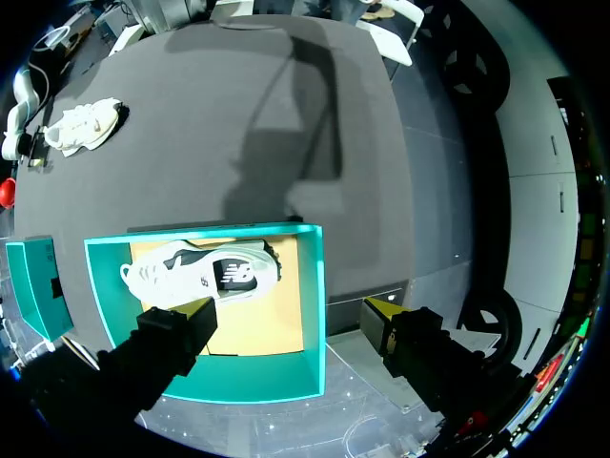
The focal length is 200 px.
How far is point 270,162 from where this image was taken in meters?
0.367

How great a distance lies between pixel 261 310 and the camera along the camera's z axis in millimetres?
370

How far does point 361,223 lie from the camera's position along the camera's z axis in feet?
1.327

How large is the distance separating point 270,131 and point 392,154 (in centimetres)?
27.9

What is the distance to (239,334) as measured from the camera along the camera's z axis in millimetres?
363

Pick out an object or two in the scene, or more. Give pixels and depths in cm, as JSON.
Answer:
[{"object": "white shoe", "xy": [205, 272], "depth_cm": 25.6}]

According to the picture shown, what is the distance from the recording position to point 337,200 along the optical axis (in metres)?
0.393

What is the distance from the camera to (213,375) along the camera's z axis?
29.4 cm

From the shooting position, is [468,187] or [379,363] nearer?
[379,363]

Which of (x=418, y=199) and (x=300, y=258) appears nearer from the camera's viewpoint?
(x=300, y=258)

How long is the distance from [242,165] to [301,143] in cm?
12.3

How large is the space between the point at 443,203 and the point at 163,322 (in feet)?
5.994

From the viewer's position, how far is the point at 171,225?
0.340 m

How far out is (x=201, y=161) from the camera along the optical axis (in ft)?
1.128

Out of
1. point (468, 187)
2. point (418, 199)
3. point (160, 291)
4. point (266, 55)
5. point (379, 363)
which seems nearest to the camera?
point (379, 363)

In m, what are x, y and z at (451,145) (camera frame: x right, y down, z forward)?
(1.438, -0.762, 1.354)

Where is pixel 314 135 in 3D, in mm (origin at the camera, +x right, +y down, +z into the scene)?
(35, -184, 378)

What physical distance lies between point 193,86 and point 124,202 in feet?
0.980
